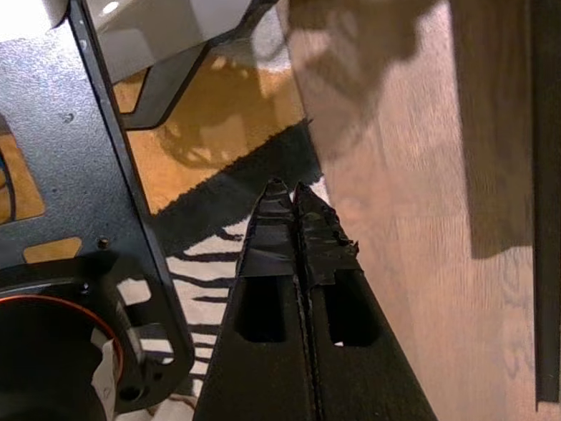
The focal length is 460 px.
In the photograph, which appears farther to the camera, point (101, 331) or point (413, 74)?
point (413, 74)

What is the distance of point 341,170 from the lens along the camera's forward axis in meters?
0.640

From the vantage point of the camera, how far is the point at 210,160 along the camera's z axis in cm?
69.0

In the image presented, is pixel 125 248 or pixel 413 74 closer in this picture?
pixel 125 248

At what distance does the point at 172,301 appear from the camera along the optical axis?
0.829ft

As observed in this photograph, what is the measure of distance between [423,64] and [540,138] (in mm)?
158

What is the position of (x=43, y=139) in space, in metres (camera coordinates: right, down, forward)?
(-0.107, -0.032, 0.202)

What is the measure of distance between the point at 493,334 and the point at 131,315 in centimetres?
61.7

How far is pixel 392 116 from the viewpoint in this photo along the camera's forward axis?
58.4 cm

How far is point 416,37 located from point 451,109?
0.094 meters

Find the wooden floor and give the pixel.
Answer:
(396, 250)

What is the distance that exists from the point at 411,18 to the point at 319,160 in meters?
0.204

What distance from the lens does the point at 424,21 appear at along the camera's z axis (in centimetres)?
52.2

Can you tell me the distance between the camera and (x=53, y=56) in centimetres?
18.6

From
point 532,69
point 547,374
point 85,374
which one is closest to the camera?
point 85,374

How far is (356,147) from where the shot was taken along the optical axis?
616 mm

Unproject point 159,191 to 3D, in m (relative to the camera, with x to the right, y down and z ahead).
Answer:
(-0.201, -0.031, 0.753)

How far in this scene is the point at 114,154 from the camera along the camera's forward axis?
0.210m
